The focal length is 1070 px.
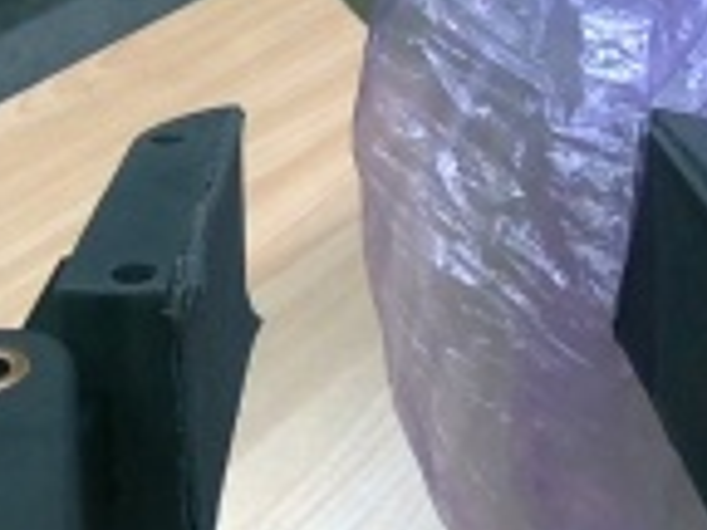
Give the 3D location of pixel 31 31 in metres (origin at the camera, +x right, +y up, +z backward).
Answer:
(-0.562, 0.409, -1.839)

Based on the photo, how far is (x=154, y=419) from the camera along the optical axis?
0.080 meters

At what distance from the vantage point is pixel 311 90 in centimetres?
48.7

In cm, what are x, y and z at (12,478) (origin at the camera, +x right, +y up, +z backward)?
(-2.0, -1.2, -6.3)

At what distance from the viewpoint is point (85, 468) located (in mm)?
76

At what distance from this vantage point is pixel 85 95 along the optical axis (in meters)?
0.500

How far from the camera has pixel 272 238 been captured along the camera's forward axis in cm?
41.3

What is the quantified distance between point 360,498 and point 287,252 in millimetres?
115

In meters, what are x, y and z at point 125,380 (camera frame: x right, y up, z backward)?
(-0.017, -0.008, -0.079)

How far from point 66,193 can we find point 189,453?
38.0cm

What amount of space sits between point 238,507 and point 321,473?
0.027 meters

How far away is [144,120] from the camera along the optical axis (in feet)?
1.573

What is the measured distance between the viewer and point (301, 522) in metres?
0.318

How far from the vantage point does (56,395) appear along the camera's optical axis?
0.231 ft

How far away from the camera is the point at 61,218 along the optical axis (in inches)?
17.07
